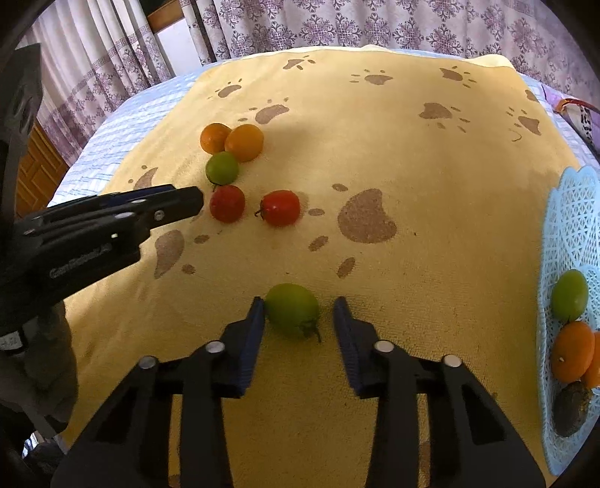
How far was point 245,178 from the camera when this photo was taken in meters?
0.190

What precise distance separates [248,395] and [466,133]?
0.272 meters

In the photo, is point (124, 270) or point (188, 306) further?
point (124, 270)

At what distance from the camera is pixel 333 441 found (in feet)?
0.272

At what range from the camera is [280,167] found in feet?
0.616

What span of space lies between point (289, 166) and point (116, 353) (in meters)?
0.214

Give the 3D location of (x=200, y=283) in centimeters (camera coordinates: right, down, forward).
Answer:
(-6.8, 2.6, 14.9)

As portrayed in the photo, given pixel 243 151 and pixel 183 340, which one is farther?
pixel 243 151

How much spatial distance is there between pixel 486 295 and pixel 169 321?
0.669 ft

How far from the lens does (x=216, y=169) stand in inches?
6.98

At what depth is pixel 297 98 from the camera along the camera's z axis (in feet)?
0.801

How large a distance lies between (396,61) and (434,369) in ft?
1.356

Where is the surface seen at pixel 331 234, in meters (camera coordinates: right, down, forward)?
(0.021, -0.008, 0.145)

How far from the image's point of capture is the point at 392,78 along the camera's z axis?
237mm

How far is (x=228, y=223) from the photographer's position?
0.170 m

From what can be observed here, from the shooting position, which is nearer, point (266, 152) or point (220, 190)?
point (220, 190)

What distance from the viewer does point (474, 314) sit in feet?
0.315
